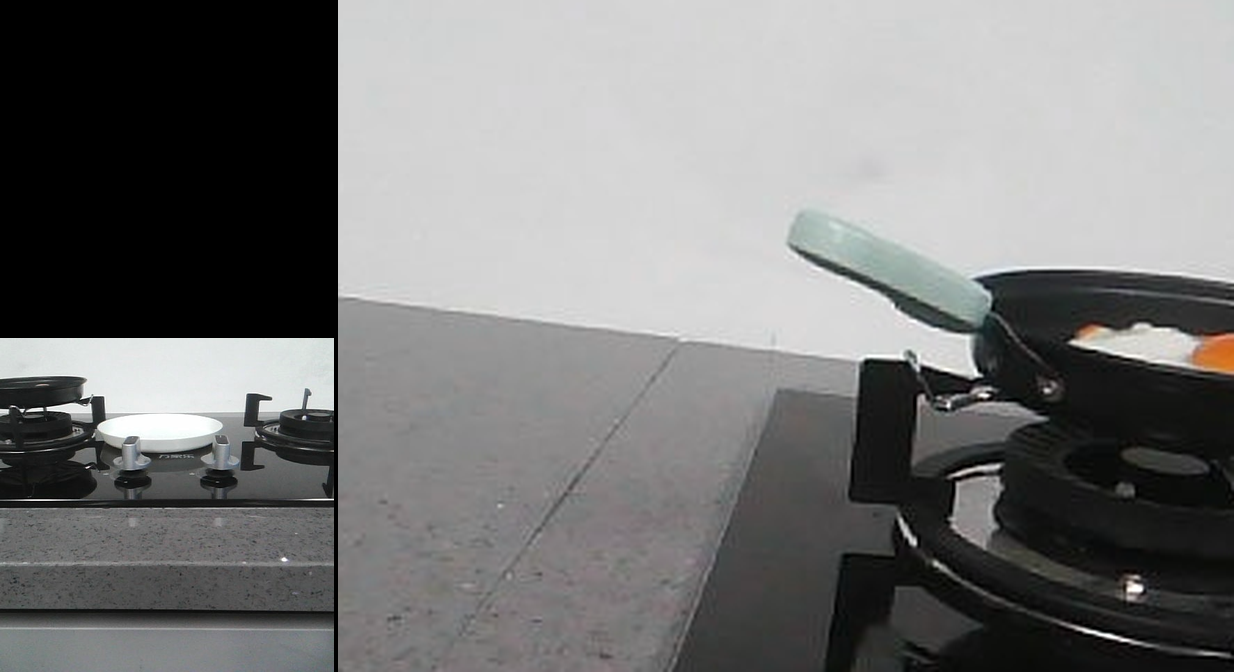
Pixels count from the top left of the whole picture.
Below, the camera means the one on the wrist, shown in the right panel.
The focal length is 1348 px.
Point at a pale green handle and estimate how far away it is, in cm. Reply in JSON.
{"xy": [885, 268], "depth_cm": 36.1}
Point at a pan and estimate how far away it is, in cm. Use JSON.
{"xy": [1225, 395], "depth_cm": 36.9}
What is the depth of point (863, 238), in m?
0.359
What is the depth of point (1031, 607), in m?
0.408
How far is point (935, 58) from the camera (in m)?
0.684
